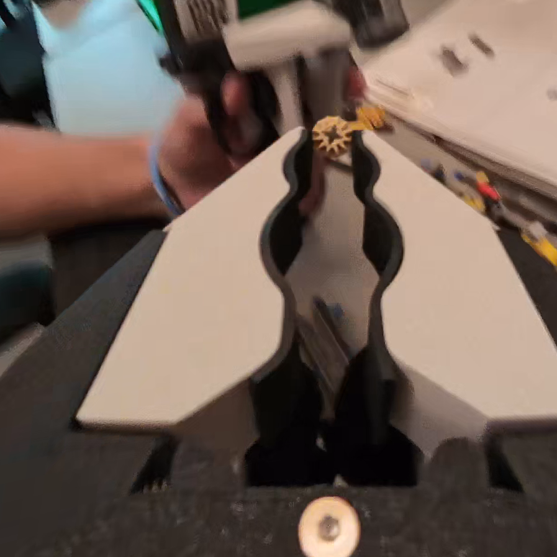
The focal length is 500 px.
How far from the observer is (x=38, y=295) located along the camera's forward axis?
1.610 ft

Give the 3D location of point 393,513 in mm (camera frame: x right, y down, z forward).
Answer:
(12, 23, 55)

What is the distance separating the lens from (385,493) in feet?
0.186

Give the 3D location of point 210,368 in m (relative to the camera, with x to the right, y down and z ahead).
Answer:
(-0.009, 0.012, 0.075)

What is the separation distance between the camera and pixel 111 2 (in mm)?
744

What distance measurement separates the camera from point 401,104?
38.9 centimetres

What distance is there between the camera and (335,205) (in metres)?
0.370

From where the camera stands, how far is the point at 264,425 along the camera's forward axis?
0.261 ft

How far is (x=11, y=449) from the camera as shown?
2.74 inches

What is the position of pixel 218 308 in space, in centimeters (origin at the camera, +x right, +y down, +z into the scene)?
(-0.9, 0.4, 8.3)

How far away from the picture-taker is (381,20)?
0.513ft

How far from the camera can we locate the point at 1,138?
1.391 ft
